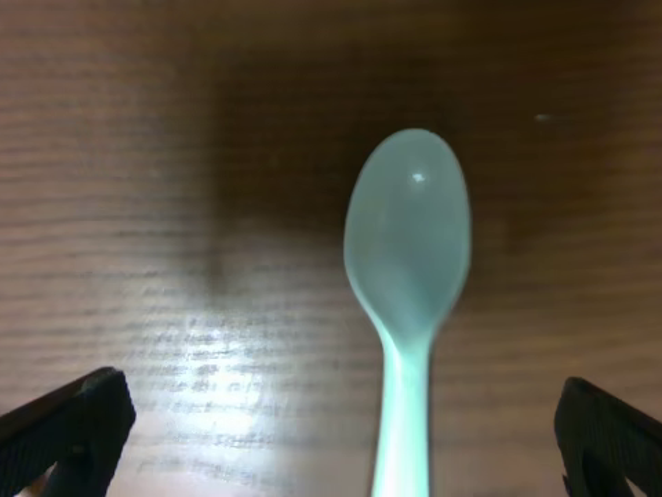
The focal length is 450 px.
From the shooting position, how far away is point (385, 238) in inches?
4.55

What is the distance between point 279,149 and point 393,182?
32 mm

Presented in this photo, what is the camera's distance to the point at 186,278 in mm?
126

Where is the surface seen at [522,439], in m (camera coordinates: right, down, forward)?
(0.061, 0.061, 0.141)

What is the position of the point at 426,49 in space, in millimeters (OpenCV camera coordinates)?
(24, -51, 113)

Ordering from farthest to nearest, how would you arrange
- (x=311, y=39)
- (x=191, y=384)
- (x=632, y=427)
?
(x=191, y=384)
(x=311, y=39)
(x=632, y=427)

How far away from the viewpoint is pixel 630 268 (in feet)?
0.42

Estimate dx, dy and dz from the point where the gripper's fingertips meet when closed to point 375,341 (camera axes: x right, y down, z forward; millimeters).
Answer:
(12, -7, 37)

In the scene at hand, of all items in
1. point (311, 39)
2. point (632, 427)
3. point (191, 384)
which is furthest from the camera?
point (191, 384)

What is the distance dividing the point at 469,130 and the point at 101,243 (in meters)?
0.10

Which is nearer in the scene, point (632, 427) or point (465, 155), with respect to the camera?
point (632, 427)

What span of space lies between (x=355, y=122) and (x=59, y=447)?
94mm

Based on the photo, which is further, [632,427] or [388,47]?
[388,47]

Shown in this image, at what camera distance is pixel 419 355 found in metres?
0.13

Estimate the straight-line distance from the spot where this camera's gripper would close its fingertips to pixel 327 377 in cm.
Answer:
4.0

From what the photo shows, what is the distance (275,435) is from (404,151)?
9.4 cm

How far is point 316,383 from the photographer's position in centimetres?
13.5

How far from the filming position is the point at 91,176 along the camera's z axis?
119mm

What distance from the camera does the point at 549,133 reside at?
0.389ft

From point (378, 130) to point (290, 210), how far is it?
0.03 metres

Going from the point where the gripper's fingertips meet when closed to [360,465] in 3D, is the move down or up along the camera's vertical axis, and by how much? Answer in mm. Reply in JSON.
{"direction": "down", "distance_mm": 35}

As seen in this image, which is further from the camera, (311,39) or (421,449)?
(421,449)

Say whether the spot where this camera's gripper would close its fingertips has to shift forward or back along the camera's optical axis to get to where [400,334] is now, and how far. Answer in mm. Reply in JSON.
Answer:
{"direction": "forward", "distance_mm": 27}

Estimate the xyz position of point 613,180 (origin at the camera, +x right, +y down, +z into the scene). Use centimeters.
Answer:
(7.8, -1.9, 12.2)

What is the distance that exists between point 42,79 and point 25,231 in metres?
0.04

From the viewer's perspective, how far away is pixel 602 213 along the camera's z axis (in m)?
0.12

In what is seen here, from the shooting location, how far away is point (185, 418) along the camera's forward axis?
13.7cm
